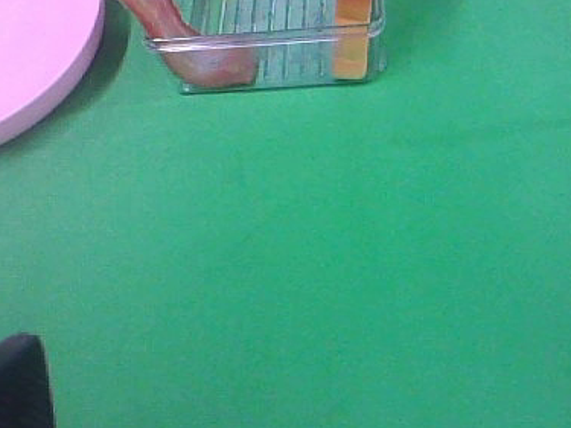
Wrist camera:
The z-distance from the camera to the spot at (337, 148) is 40.3 cm.
Between the spot at (250, 143) and the spot at (290, 250), the distance is 7.2 cm.
The spot at (61, 171) lies at a distance from the spot at (501, 191) of about 23.6 cm.
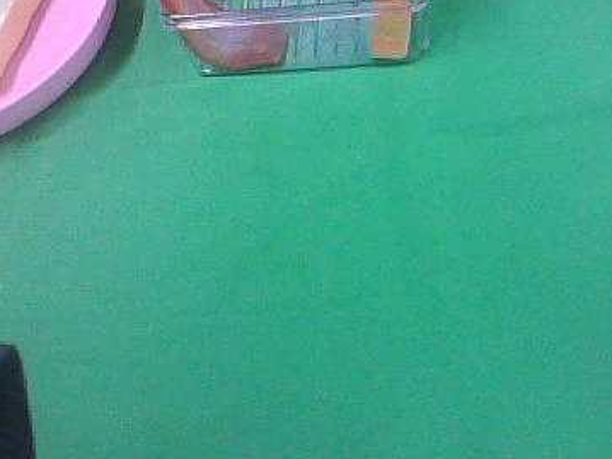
The z-distance from the camera to the spot at (12, 70) is 45.7 cm.
Between the spot at (433, 328) and the spot at (512, 123), the distance is 10.9 cm.
The spot at (297, 362) lies at a distance from the spot at (12, 70) of about 23.3 cm.
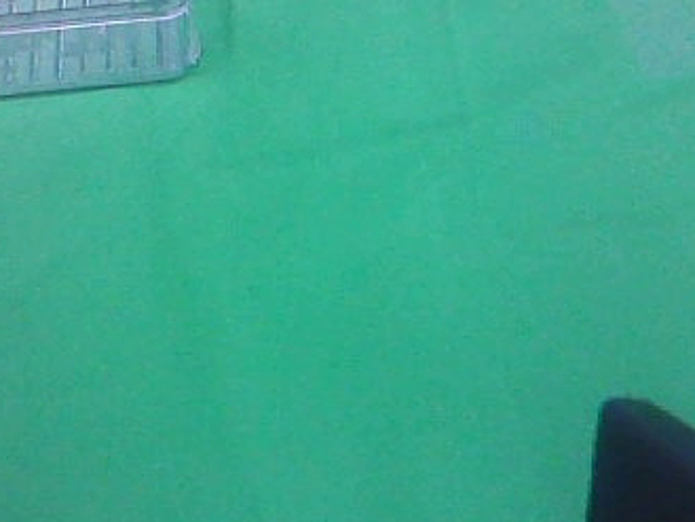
The z-distance from the camera to the spot at (440, 197) is 39.1 cm.
Between the spot at (303, 360) and the spot at (516, 85), the distance is 14.5 cm.
The spot at (620, 328) lies at a distance from the spot at (172, 463) of about 15.4 cm.
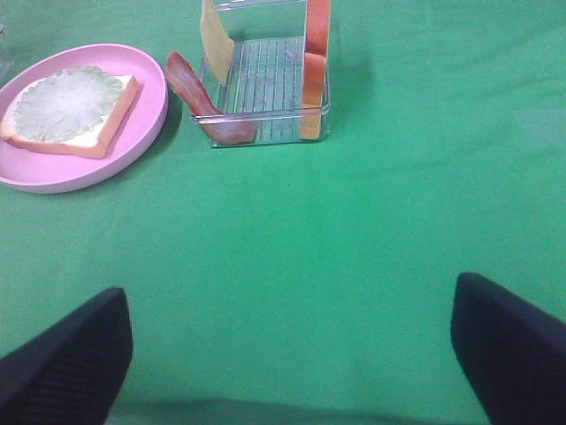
The z-distance from the camera to the spot at (55, 260) is 39.2 cm.
Between the spot at (82, 78) and the spot at (193, 133), the distance is 14.1 cm.
The spot at (12, 309) lies at a distance from the spot at (495, 23) of about 55.2 cm.
